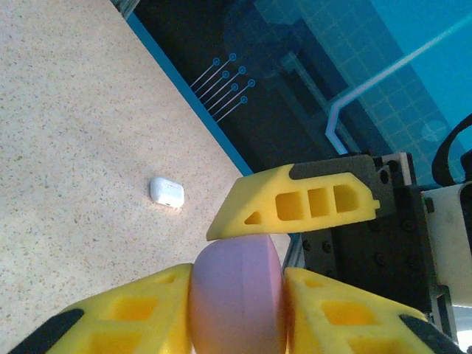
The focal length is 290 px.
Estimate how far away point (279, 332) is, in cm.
7.0
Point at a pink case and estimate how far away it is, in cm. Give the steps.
Position in the image: (236, 273)
Edge pixels: (190, 296), (282, 293)
Span in the image = sqrt((282 - 190)**2 + (296 - 293)**2) = 92 px
Real span ~ 2.4 cm
Depth = focal length * real span / span in the image = 290 * 2.4 / 92 = 7.6 cm
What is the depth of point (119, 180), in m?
0.42
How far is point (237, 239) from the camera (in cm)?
8.8
